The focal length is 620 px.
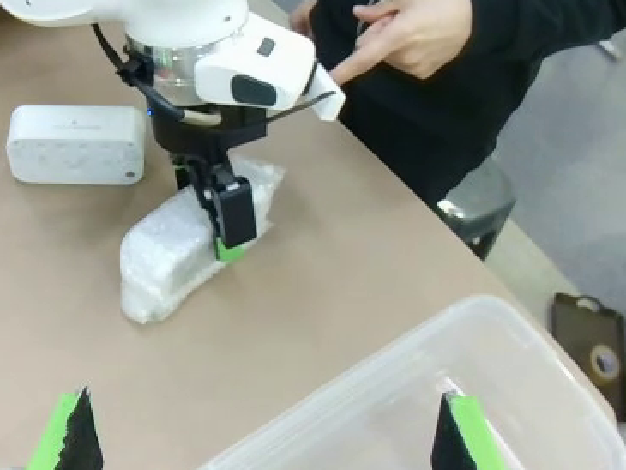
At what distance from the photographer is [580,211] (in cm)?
217.2

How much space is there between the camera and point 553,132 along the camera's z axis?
7.906 ft

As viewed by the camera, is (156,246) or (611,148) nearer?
(156,246)

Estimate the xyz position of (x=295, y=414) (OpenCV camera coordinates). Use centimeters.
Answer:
(-1.0, 12.1, 40.8)

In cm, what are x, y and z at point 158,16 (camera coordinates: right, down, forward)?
(-9.3, -13.6, 36.0)

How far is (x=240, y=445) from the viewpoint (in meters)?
0.39

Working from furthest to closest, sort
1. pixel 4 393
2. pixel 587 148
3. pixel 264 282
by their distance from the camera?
pixel 587 148 → pixel 264 282 → pixel 4 393

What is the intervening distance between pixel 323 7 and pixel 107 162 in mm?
436

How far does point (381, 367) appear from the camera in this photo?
447 millimetres

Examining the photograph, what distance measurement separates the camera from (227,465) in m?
0.38

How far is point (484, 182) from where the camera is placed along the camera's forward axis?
4.902 feet

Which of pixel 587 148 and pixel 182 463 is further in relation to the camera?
pixel 587 148

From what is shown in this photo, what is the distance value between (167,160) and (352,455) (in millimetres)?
357

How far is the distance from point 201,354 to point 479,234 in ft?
3.59

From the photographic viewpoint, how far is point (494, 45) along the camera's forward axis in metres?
0.57

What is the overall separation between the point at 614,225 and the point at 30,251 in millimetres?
2158

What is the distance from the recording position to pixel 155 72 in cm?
39.8

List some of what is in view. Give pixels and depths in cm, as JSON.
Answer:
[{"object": "wrapped clock", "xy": [180, 253], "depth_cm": 49.2}, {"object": "unwrapped clock", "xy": [78, 143], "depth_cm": 55.3}]
